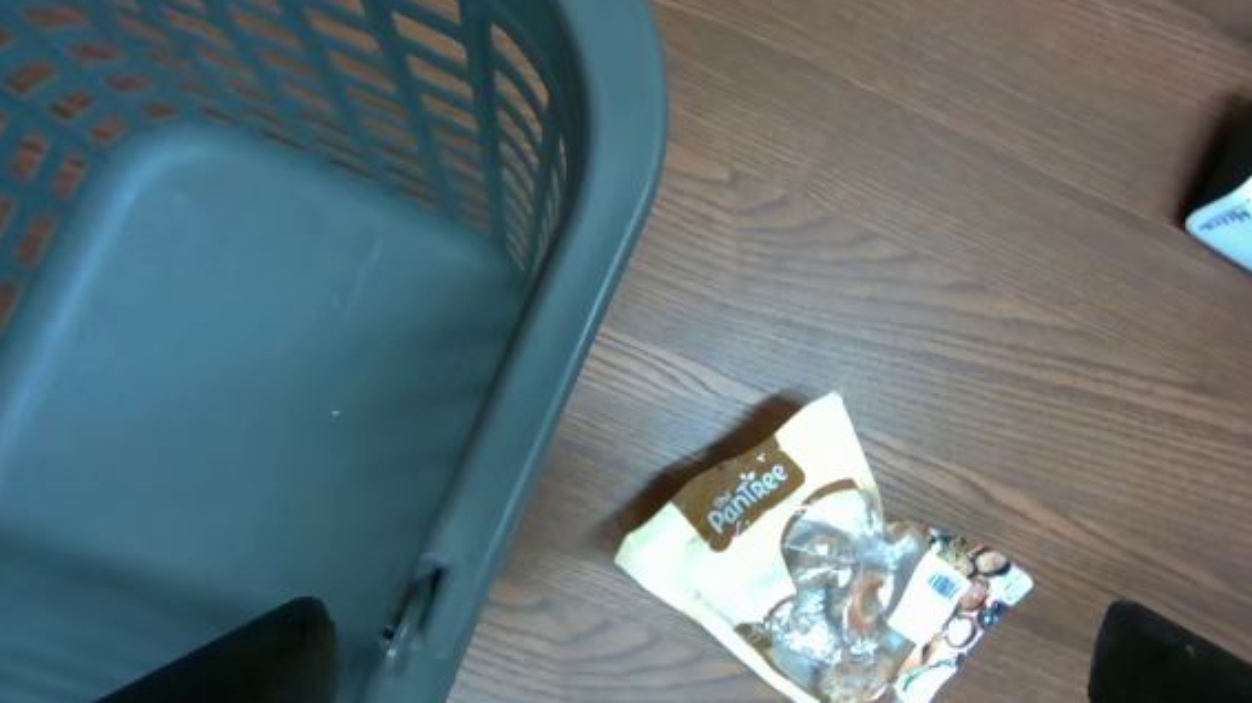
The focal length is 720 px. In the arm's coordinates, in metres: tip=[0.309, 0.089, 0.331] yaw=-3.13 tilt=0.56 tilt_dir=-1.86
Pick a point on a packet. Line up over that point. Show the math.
Packet: pixel (850, 597)
Going straight down, the gripper lands at: (598, 485)
Gap right in the image ≈ 0.144 m
Gap up in the image ≈ -0.064 m
Image right, in the arm's axes = (cos(yaw), sin(yaw)) = (cos(-3.13), sin(-3.13)) = (-1.000, -0.012)
Image up, in the arm's axes = (-sin(yaw), cos(yaw)) = (0.012, -1.000)
Move = gap right × image right + gap up × image up = 0.144 × (-1.000, -0.012) + (-0.064) × (0.012, -1.000) = (-0.145, 0.062) m
Goal = tip + move = (0.309, 0.089) + (-0.145, 0.062) = (0.164, 0.151) m
Length of the move = √((-0.145)² + 0.062²) = 0.158 m
Lined up to begin with (within 0.02 m)? 0.158 ≥ 0.02, so no
